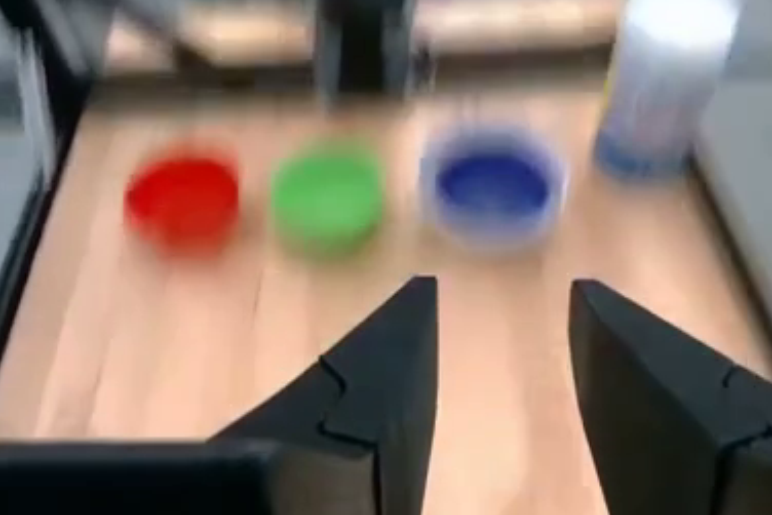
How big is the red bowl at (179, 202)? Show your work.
Real size ~ 11.3 cm
Opposite edges: (126, 203), (239, 203)
Apparent size = 239 - 126 = 113 px
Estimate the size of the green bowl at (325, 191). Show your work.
Real size ~ 11.7 cm
Opposite edges: (272, 200), (382, 200)
Apparent size = 382 - 272 = 110 px
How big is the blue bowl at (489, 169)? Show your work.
Real size ~ 14.9 cm
Opposite edges: (421, 188), (565, 188)
Apparent size = 565 - 421 = 144 px
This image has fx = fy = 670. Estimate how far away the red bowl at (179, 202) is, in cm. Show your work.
Distance = focal length * real size / apparent size = 670 * 11.3 / 113 = 67.0 cm
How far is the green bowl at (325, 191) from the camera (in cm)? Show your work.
Distance = focal length * real size / apparent size = 670 * 11.7 / 110 = 71.3 cm
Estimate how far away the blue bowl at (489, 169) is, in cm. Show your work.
Distance = focal length * real size / apparent size = 670 * 14.9 / 144 = 69.3 cm
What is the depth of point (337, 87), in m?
0.838
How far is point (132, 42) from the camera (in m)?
0.889
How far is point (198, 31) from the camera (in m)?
0.923
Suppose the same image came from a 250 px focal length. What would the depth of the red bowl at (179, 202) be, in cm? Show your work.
Distance = focal length * real size / apparent size = 250 * 11.3 / 113 = 25.0 cm
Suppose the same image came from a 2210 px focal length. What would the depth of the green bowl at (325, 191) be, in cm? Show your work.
Distance = focal length * real size / apparent size = 2210 * 11.7 / 110 = 235.1 cm
